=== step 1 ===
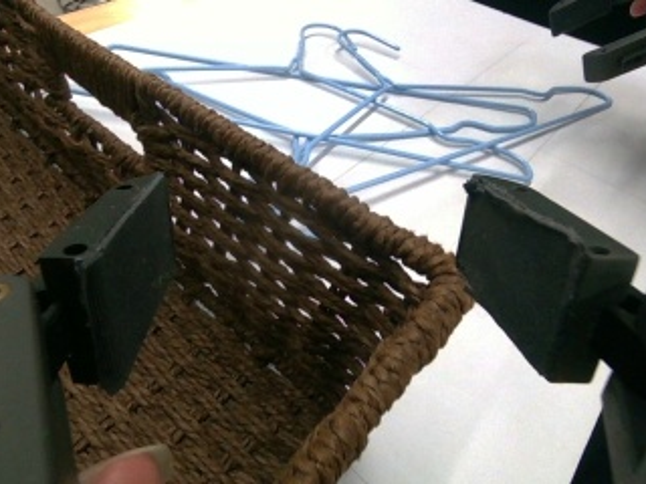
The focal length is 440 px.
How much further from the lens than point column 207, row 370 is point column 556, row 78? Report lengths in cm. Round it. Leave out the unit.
26
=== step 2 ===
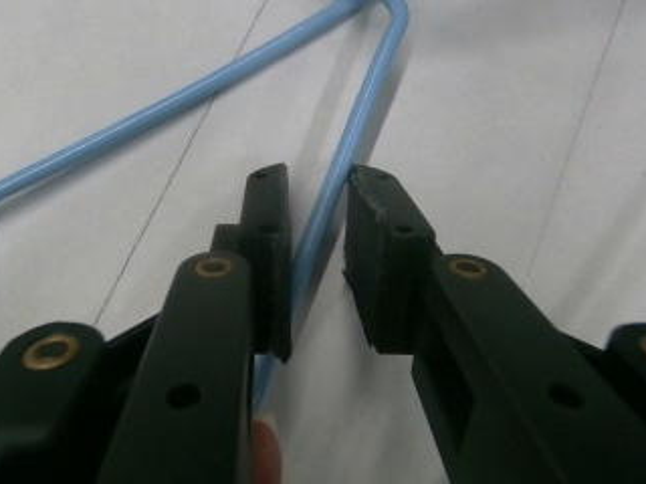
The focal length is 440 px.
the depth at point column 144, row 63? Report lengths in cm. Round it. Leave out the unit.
11
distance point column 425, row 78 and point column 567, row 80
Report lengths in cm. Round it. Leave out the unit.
4
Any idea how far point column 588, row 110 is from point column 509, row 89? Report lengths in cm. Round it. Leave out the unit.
2
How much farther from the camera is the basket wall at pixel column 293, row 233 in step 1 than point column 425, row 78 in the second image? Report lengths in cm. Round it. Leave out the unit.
3
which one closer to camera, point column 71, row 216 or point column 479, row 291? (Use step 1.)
point column 479, row 291
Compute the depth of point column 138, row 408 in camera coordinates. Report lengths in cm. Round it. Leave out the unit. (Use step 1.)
19
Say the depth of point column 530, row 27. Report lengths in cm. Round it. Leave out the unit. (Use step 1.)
55
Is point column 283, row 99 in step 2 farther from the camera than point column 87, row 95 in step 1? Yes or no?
No.
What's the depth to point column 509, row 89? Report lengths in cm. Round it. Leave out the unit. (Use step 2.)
12
